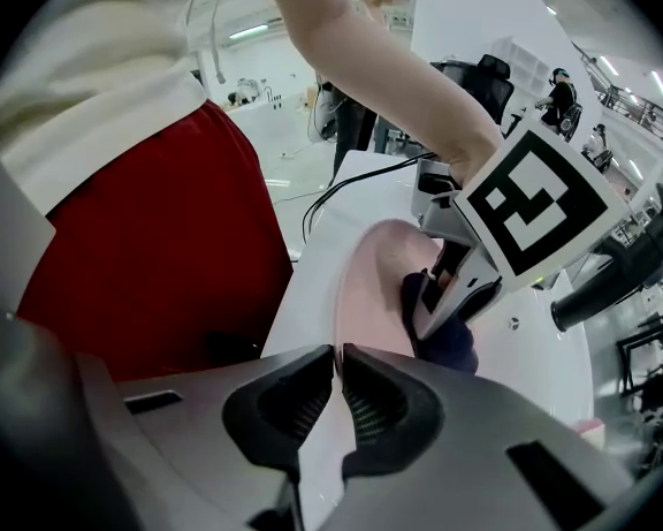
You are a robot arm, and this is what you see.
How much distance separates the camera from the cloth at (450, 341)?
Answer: 5.5in
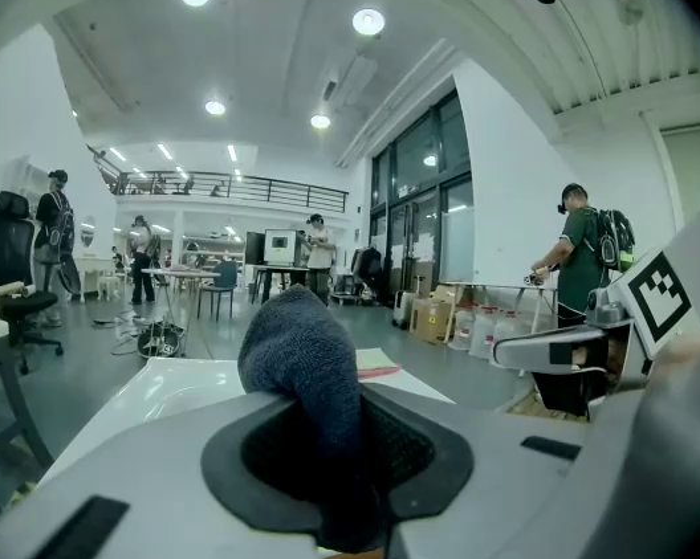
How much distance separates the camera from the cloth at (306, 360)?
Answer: 3.5in
